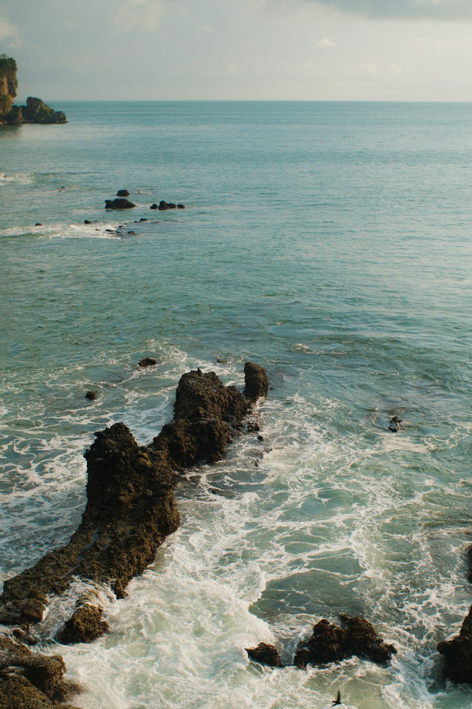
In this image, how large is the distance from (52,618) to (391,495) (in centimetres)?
1019

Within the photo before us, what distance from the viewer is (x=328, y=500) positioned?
59.7 ft

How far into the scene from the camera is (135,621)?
1354cm

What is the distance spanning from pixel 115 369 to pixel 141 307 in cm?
848

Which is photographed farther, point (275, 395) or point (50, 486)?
point (275, 395)

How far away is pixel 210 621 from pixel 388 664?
12.8ft

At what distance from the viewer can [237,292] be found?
3727cm

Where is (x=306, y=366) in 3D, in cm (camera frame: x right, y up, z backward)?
(319, -53, -2765)

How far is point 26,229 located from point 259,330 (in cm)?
2993

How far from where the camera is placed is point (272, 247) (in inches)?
1859

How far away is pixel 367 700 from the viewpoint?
38.2 ft

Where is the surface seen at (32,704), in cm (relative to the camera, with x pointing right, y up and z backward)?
(-353, -606, -1060)

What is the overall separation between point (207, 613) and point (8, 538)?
243 inches

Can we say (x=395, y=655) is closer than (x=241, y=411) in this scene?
Yes

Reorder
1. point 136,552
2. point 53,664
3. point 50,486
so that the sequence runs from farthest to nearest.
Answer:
point 50,486 → point 136,552 → point 53,664

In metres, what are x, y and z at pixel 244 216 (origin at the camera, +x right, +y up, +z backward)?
(0.79, 13.00, -58.69)

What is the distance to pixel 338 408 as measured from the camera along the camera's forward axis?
23.8 meters

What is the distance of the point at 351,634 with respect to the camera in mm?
12862

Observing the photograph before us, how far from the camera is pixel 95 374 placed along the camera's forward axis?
2643 centimetres

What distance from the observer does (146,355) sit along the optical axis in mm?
28483

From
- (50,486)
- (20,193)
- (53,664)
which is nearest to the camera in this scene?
(53,664)

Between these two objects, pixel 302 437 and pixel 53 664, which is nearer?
pixel 53 664

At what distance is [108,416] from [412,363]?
45.0 ft
